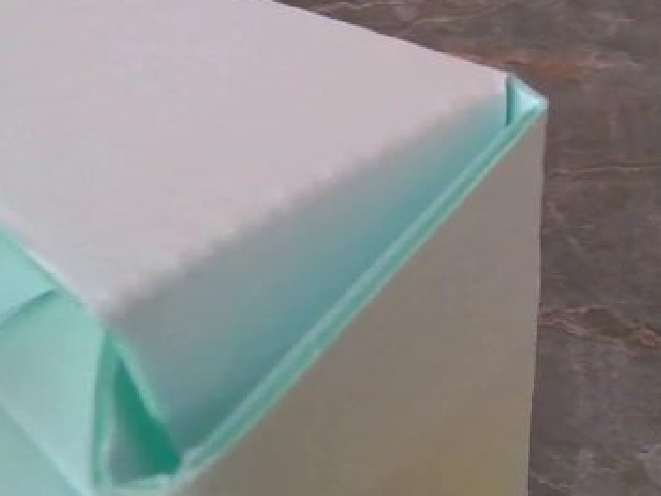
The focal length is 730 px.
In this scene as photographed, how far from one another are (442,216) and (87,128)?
3.4cm

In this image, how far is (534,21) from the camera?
28.6 centimetres

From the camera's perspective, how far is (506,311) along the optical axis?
82mm

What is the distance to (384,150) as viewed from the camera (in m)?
0.065

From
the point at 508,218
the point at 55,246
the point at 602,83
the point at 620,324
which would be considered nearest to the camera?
the point at 55,246

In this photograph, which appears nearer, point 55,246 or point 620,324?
point 55,246

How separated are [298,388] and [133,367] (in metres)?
0.013

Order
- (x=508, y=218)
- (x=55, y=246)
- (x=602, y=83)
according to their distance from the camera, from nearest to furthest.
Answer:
(x=55, y=246)
(x=508, y=218)
(x=602, y=83)

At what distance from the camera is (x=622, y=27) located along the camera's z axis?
0.275 meters

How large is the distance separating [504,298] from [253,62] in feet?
0.123

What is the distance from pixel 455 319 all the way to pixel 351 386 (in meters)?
0.016

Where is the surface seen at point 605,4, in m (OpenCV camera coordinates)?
(0.108, -0.095, 0.280)

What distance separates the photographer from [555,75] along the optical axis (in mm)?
276

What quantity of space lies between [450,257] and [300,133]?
0.059 ft

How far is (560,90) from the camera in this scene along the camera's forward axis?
273 millimetres

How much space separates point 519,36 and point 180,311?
0.863ft

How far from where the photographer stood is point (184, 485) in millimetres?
50

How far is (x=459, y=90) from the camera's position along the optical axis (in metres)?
0.072

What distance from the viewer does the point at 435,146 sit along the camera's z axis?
6.8 centimetres

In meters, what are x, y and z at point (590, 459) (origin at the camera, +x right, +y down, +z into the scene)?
(0.083, 0.068, 0.226)

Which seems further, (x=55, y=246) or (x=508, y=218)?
(x=508, y=218)

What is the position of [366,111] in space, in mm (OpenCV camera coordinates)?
(3, -13, 70)
